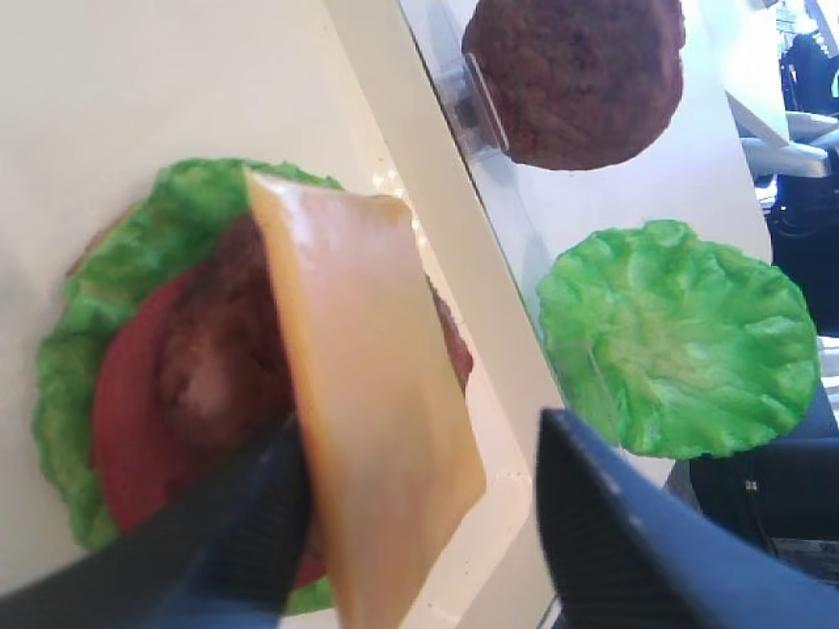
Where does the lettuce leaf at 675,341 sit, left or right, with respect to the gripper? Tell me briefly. Should be right.
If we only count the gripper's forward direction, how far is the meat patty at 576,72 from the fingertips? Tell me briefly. Around 6.2 in to go.
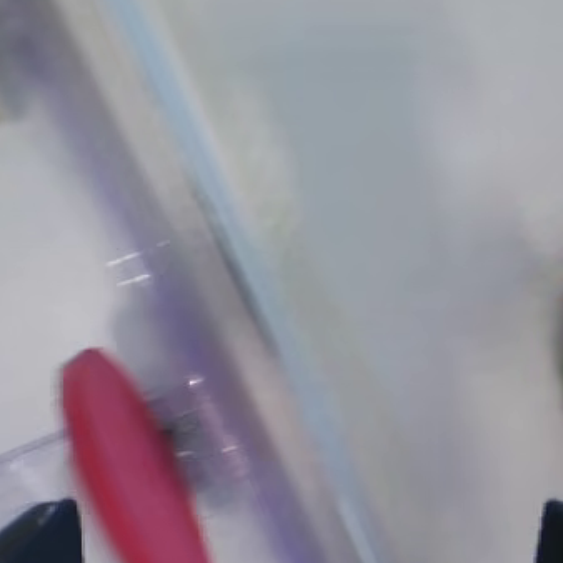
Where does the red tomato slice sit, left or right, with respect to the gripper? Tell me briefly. Should be left.
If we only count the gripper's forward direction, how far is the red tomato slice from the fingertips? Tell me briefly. Around 3.3 in to go.
